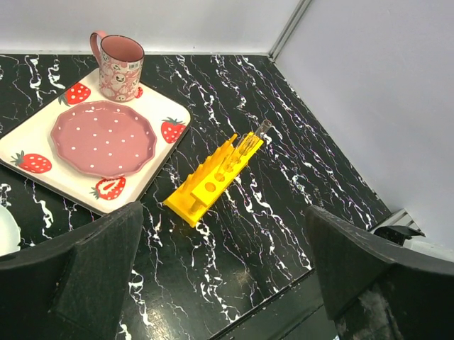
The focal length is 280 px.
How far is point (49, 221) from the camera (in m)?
0.457
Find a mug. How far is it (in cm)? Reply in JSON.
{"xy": [118, 56], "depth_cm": 58.0}
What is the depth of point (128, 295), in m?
0.444
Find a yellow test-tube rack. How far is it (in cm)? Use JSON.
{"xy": [203, 185], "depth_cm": 50.4}
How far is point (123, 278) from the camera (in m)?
0.118
